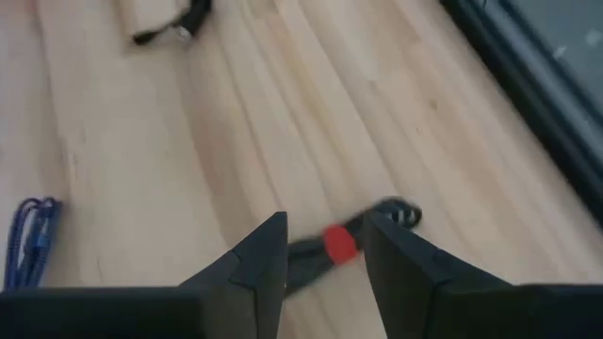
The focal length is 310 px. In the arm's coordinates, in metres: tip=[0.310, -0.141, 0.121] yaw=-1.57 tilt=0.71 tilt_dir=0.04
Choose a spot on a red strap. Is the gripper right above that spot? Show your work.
Red strap: at (340, 244)
Where the gripper would land: (319, 252)
Gap right in the image ≈ 0.015 m
Gap up in the image ≈ 0.005 m
Image right, in the arm's axes = (cos(yaw), sin(yaw)) = (cos(-1.57), sin(-1.57)) = (0.001, -1.000)
Image up, in the arm's axes = (-sin(yaw), cos(yaw)) = (1.000, 0.001)
Move = gap right × image right + gap up × image up = 0.015 × (0.001, -1.000) + 0.005 × (1.000, 0.001) = (0.005, -0.015) m
Target = tip + move = (0.310, -0.141) + (0.005, -0.015) = (0.315, -0.156) m
Length of the move = √(0.005² + (-0.015)²) = 0.016 m
Lined up (within 0.02 m)? 0.016 < 0.02, so yes
